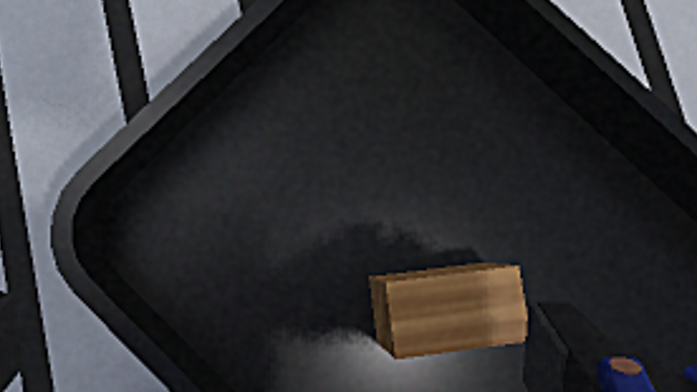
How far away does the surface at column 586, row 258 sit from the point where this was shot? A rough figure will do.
25 cm

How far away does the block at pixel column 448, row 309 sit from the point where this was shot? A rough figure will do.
21 cm

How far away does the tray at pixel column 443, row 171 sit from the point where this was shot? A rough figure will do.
24 cm

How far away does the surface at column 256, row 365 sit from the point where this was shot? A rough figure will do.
23 cm

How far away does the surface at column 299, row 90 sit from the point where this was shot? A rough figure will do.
24 cm

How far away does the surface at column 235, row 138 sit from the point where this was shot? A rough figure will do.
23 cm

